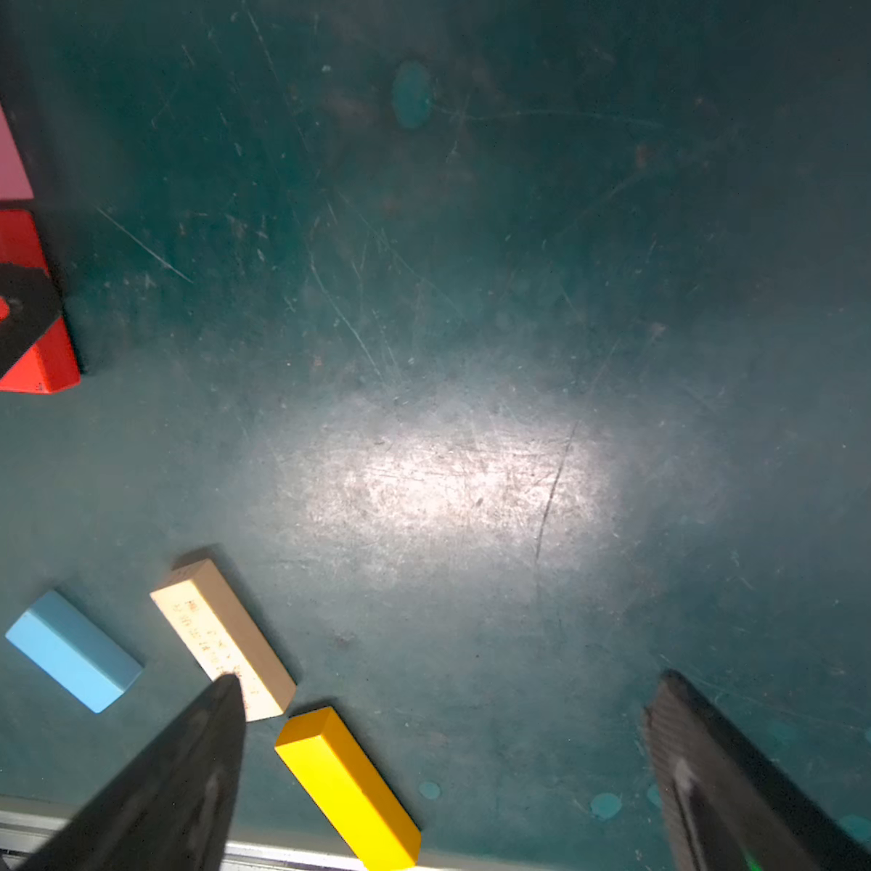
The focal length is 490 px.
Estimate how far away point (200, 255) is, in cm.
16.8
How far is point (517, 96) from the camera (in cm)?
13.6
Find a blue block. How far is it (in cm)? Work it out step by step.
Location: (55, 636)
Edge pixels: (27, 611), (121, 693)
Apparent size = √((121 − 27)² + (693 − 611)²) = 125 px
Actual size ≈ 5.8 cm
Depth = focal length × actual size / apparent size = 490 × 5.8 / 125 = 22.7 cm
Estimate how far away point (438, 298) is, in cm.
16.0
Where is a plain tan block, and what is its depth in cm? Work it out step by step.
Location: (200, 606)
Edge pixels: (174, 569), (280, 714)
Apparent size = √((280 − 174)² + (714 − 569)²) = 180 px
Actual size ≈ 8.0 cm
Depth = focal length × actual size / apparent size = 490 × 8.0 / 180 = 21.8 cm
